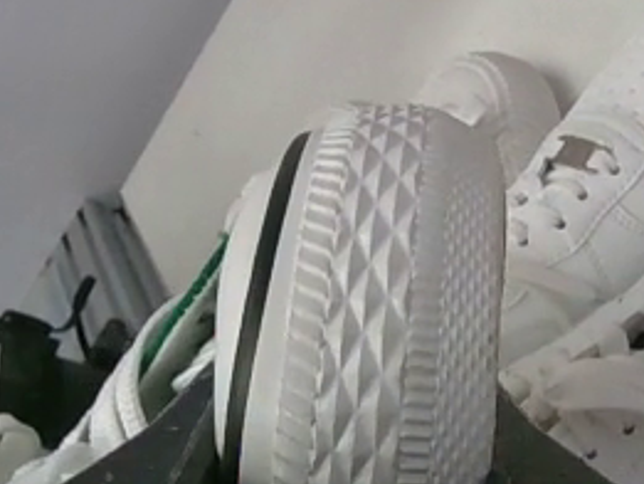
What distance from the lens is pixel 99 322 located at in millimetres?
792

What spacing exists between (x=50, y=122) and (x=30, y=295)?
0.179 m

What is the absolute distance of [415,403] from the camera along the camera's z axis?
0.308ft

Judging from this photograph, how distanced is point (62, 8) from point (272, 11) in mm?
206

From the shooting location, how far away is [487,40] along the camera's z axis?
52.3cm

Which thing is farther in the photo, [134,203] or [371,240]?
[134,203]

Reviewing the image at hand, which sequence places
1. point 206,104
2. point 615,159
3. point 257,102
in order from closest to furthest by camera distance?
point 615,159
point 257,102
point 206,104

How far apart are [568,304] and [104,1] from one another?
65.2 cm

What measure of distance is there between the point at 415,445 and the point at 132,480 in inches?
1.08

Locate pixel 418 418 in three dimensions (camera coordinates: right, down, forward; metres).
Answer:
(0.009, 0.017, 0.093)

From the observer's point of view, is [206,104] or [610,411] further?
[206,104]

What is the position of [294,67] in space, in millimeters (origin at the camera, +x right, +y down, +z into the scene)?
(-19, -125, 699)

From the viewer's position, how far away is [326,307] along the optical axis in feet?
0.321

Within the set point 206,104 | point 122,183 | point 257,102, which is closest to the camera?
point 257,102

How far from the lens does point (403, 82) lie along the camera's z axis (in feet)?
1.892

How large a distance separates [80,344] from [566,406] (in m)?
0.607

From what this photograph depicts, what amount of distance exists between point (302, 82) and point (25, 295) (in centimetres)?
42.9

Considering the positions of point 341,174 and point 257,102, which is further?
point 257,102

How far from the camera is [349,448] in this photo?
0.301 ft

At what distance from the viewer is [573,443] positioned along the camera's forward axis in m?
0.249

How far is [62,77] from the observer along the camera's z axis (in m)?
0.879

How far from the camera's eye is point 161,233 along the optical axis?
782mm

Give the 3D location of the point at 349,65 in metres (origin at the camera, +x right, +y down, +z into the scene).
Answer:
(0.018, -0.116, 0.637)
